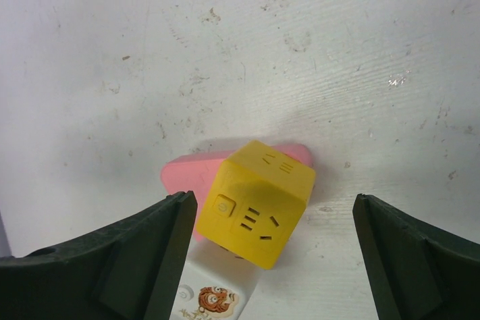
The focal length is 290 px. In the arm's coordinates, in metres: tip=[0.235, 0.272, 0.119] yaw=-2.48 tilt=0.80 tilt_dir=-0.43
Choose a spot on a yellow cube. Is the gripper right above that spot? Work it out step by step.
Yellow cube: pixel (263, 185)
Where the gripper would land: (332, 160)
Gap right in the picture ≈ -0.019 m
Gap up in the picture ≈ -0.002 m
Picture right, in the arm's axes = (cos(yaw), sin(yaw)) = (cos(-2.48), sin(-2.48)) = (-0.789, -0.614)
Picture up, in the arm's axes = (-sin(yaw), cos(yaw)) = (0.614, -0.789)
Move = gap right × picture right + gap up × picture up = -0.019 × (-0.789, -0.614) + (-0.002) × (0.614, -0.789) = (0.014, 0.013) m
New position = tip + move = (0.235, 0.272) + (0.014, 0.013) = (0.249, 0.285) m
Length of the move = √(0.014² + 0.013²) = 0.019 m
Lined up (within 0.02 m)? 0.019 < 0.02, so yes
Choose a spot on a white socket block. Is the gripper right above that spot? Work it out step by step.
White socket block: pixel (219, 277)
Where the gripper would land: (332, 160)
Gap right in the picture ≈ -0.056 m
Gap up in the picture ≈ -0.073 m
Picture right, in the arm's axes = (cos(yaw), sin(yaw)) = (cos(-2.48), sin(-2.48)) = (-0.789, -0.614)
Picture up, in the arm's axes = (-sin(yaw), cos(yaw)) = (0.614, -0.789)
Move = gap right × picture right + gap up × picture up = -0.056 × (-0.789, -0.614) + (-0.073) × (0.614, -0.789) = (-0.001, 0.092) m
New position = tip + move = (0.235, 0.272) + (-0.001, 0.092) = (0.234, 0.364) m
Length of the move = √((-0.001)² + 0.092²) = 0.092 m
Lined up (within 0.02 m)? 0.092 ≥ 0.02, so no
